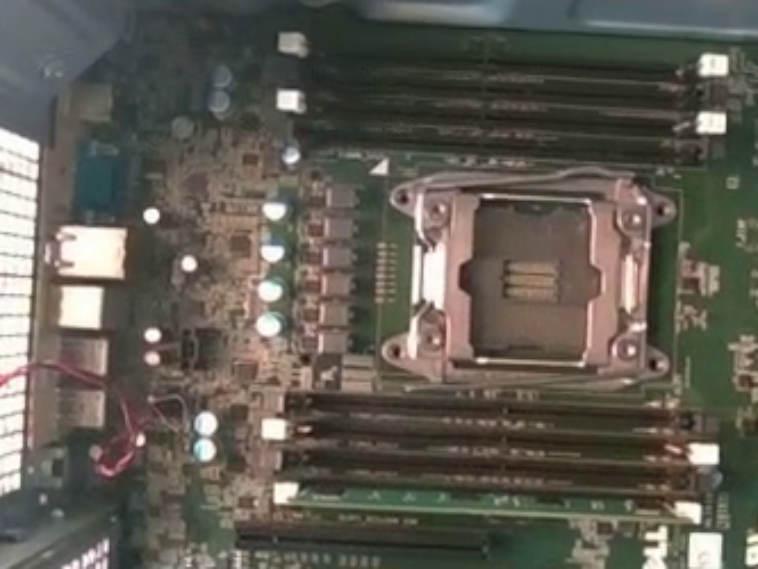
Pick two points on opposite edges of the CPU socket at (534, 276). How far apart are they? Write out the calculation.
Actual size ≈ 8.5 cm
Edge pixels: (413, 276), (647, 276)
Size in the image = 647 − 413 = 234 px
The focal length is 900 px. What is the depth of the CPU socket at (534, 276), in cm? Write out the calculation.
Depth = focal length × actual size ÷ size in the image = 900 × 8.5 ÷ 234 = 32.7 cm
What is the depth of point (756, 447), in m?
0.328
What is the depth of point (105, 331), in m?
0.315
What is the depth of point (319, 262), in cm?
32.9
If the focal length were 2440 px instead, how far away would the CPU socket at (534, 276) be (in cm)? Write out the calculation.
Depth = focal length × actual size ÷ size in the image = 2440 × 8.5 ÷ 234 = 88.6 cm
